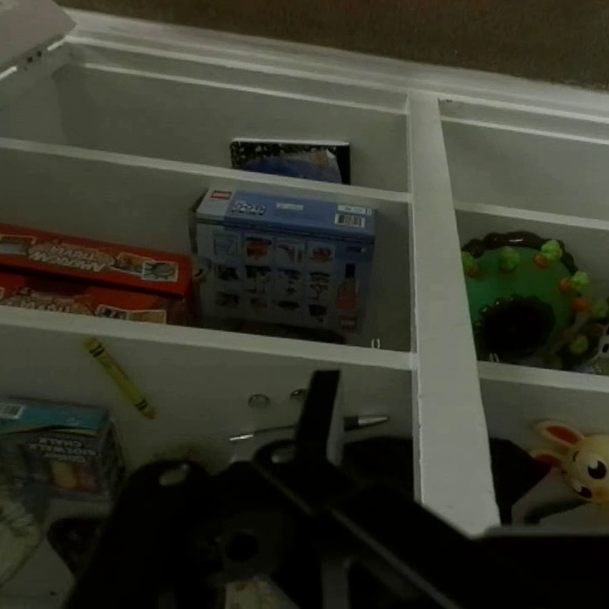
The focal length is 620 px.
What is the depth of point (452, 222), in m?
0.619
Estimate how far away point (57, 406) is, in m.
0.491
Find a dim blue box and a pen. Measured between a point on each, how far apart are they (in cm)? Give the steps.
Dim blue box: at (285, 246), depth ≈ 66.8 cm
Pen: at (94, 348), depth ≈ 46.5 cm
Difference in the image plane ≈ 14.5 cm
Depth difference = 66.8 - 46.5 = 20.3 cm
Straight-line distance = sqrt(difference in the image plane^2 + depth difference^2) = sqrt(14.5^2 + 20.3^2) = 24.9 cm
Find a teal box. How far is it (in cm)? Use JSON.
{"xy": [52, 438], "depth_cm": 48.7}
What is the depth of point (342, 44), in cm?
99.5
